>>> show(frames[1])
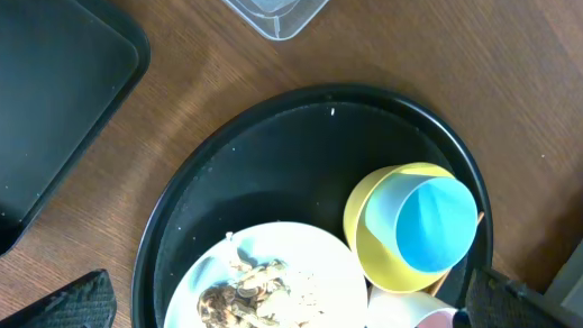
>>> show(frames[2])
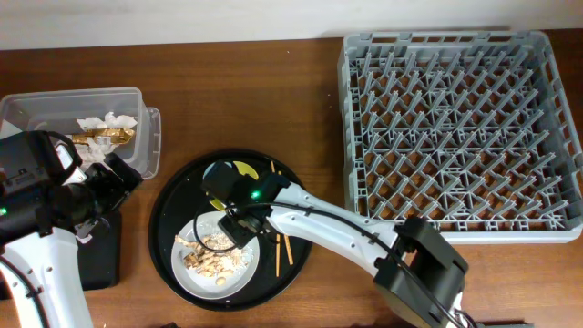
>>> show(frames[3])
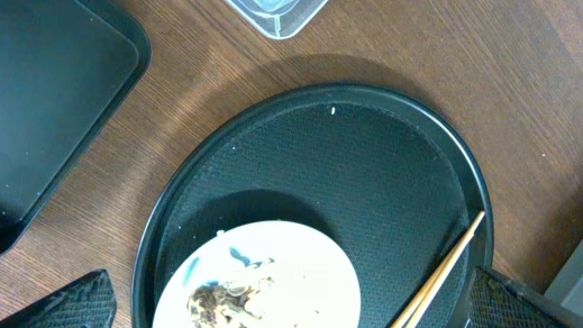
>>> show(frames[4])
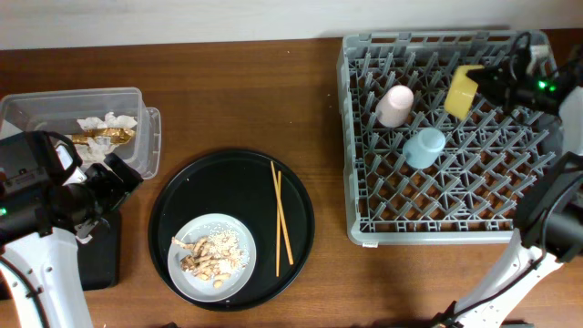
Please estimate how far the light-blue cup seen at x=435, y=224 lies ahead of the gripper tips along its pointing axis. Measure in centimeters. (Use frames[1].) ~19.1 centimeters
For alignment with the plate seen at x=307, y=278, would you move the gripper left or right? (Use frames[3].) right
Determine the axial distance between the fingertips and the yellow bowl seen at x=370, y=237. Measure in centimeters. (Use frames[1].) ~19.0 centimeters
